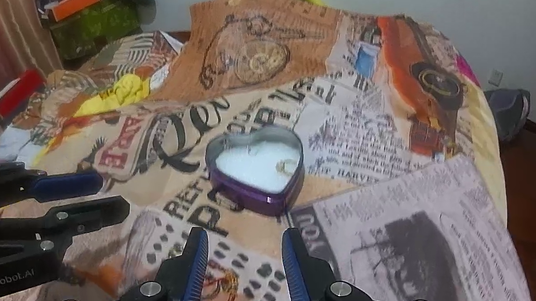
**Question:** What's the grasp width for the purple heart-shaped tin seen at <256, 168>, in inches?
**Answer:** 3.6 in

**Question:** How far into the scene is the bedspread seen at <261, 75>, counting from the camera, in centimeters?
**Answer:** 57.3 cm

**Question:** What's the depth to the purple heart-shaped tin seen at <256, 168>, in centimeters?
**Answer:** 27.4 cm

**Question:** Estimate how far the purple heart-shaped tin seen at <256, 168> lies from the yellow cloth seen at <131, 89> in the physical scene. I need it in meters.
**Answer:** 0.512 m

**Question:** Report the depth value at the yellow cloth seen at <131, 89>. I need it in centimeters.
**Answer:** 64.6 cm

